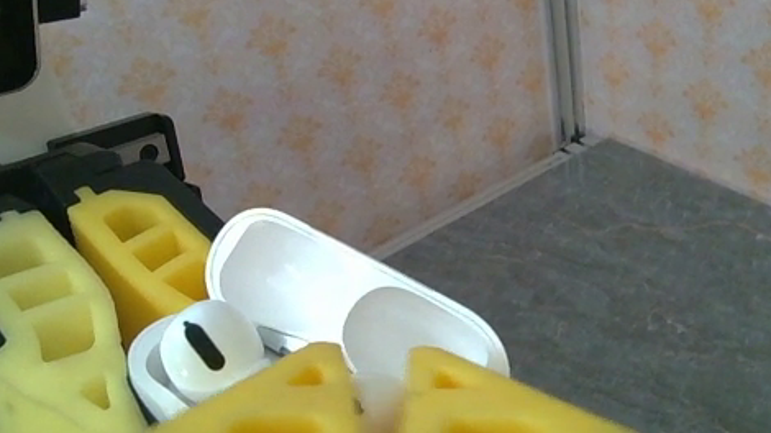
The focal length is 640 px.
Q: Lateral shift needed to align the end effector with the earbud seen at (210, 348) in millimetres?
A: 30 millimetres to the left
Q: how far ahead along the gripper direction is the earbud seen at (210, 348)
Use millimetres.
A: 12 millimetres
